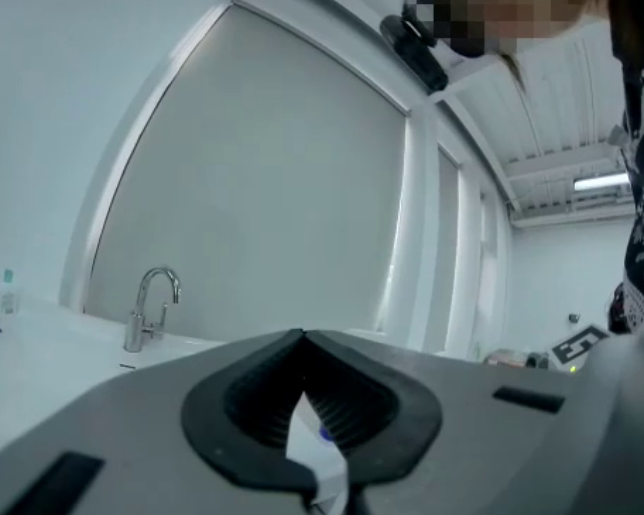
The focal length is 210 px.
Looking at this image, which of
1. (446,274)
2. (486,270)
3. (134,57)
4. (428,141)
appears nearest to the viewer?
(134,57)

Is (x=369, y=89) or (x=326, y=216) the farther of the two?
(x=369, y=89)

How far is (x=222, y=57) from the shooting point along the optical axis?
0.711 m

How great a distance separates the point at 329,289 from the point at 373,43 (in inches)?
69.17

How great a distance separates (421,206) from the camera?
1.402 meters

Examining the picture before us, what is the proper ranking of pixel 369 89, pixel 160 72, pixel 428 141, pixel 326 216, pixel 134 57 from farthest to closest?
pixel 428 141
pixel 369 89
pixel 326 216
pixel 160 72
pixel 134 57

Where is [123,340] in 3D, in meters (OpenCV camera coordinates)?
(-0.536, 0.252, 0.437)

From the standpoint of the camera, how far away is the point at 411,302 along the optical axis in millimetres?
1337

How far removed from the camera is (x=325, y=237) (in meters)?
1.101

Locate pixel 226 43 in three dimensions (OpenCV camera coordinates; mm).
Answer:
(-475, -1108, 708)

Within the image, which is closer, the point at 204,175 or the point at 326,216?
the point at 204,175

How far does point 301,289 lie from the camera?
102.6 cm

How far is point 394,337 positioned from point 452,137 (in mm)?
1922

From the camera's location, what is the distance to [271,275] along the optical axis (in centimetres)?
93.3

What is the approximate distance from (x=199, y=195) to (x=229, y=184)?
13.3 cm

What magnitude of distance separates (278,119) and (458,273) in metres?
2.178

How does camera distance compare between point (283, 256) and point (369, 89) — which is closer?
point (283, 256)

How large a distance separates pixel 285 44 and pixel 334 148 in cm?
75.0

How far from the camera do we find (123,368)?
379mm

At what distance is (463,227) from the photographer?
210.4 cm

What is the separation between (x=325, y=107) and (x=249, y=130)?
532mm

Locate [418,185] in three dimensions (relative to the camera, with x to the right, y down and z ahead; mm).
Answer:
(714, -507, 1440)

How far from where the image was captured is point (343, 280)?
1185 mm
